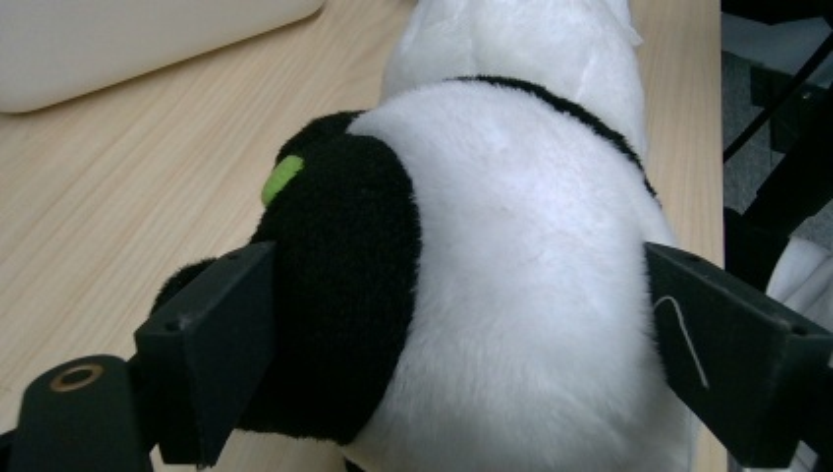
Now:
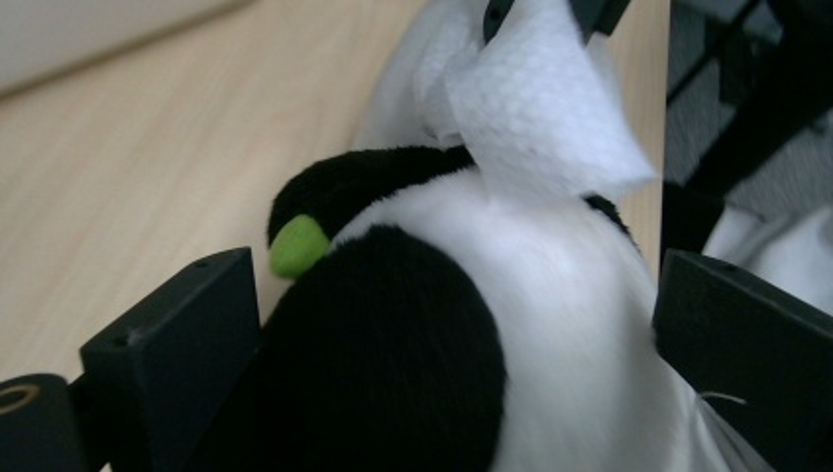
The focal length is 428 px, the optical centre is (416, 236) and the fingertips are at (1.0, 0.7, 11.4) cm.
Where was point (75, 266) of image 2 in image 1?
[127, 251]
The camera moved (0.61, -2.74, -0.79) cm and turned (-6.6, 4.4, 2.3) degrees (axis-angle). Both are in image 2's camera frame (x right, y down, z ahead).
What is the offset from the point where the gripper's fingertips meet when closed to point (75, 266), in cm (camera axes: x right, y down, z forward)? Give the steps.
Same point in image 1: (127, 251)
Lens distortion: small
Without the rotation = (127, 251) rotated by (6.6, -4.4, -2.3) degrees = (76, 214)
Disparity in y = 214 − 266 = -52 px
Pixels from centre = 214 − 236 = -22 px
Depth = (focal length × move down − pixels from centre × move ahead) / disparity = (428 × (-2.74) − (-22) × (-0.79)) / (-52) = (-1172.72 − 17.38) / (-52) = -1190.1 / (-52) = 22.9 cm
Right of the camera ≈ -18.5 cm
Down from the camera ≈ 1.6 cm
Offset = (right, down, depth) − fingertips = (-18.5, 1.6, 22.9) − (1.0, 0.7, 11.4) = (-19.5, 0.9, 11.5) cm
Between the fingers? no
